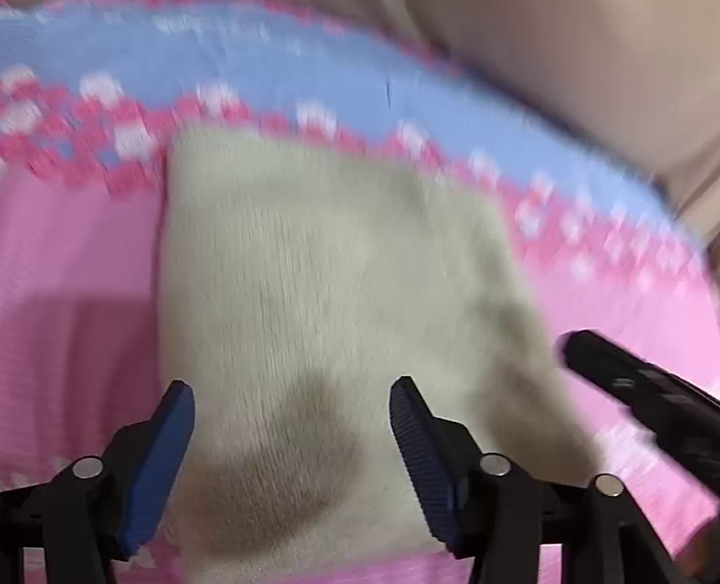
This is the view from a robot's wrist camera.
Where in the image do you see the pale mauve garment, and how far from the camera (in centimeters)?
I can't spot any pale mauve garment.

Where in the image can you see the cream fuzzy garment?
x=325, y=324

